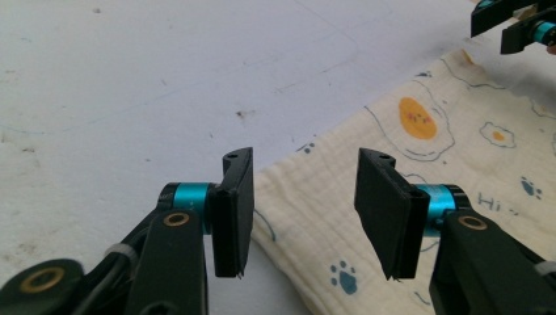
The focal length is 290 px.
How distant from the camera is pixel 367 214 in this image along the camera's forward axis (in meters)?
0.096

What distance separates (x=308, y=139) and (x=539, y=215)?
169 millimetres

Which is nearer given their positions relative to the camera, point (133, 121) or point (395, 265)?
point (395, 265)

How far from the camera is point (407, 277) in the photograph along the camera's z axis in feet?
0.250

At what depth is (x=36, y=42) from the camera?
7.65 inches

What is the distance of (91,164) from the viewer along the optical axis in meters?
0.148

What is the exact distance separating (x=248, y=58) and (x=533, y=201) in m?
0.239

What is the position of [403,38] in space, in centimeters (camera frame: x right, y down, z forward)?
(14.2, -13.5, 32.1)

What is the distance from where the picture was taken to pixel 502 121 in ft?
0.854

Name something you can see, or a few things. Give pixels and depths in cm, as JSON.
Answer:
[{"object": "cloth", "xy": [458, 163], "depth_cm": 21.1}]

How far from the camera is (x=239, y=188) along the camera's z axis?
7.9cm

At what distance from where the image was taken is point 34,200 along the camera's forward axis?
0.430 ft

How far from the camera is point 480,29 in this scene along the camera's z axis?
29.3cm

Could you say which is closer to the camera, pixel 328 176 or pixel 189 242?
pixel 189 242

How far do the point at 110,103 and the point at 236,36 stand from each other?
0.413 feet

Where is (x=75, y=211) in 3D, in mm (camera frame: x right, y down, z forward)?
(-95, 25, 132)

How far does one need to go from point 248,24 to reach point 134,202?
0.202 metres

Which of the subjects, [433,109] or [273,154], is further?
[433,109]
